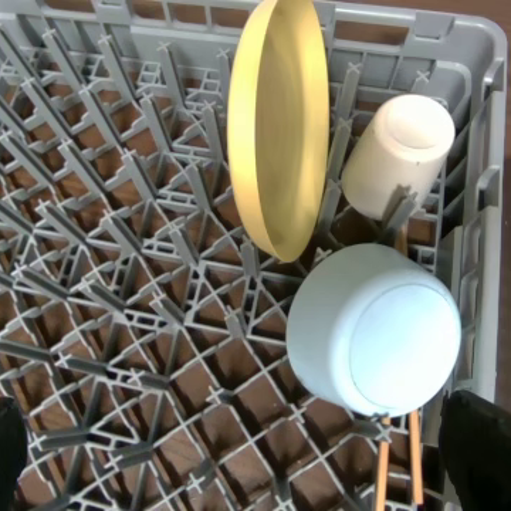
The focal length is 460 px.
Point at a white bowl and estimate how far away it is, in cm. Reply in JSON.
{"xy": [372, 325], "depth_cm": 27.8}
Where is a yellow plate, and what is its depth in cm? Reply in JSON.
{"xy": [277, 129], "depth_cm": 35.6}
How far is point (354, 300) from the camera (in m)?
0.28
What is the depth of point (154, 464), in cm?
35.7
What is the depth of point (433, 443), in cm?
32.8
